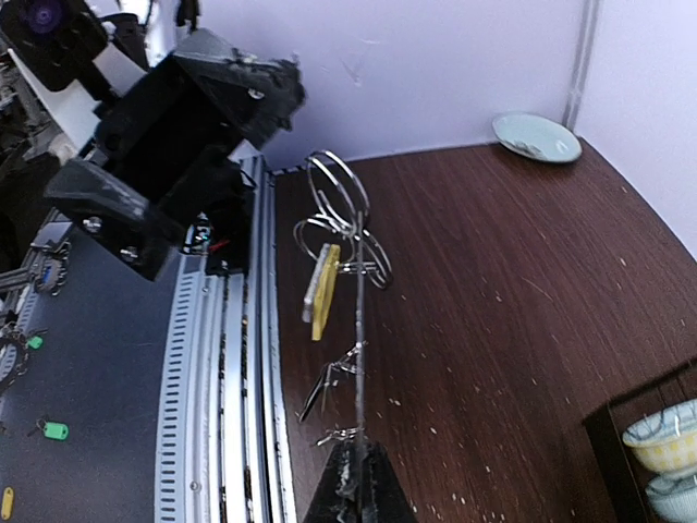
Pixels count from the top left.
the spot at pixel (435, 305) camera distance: 18 in.
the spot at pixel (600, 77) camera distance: 24 in.
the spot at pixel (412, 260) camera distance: 20 in.
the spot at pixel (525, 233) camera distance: 21 in.
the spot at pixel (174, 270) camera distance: 21 in.
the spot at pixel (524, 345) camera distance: 16 in.
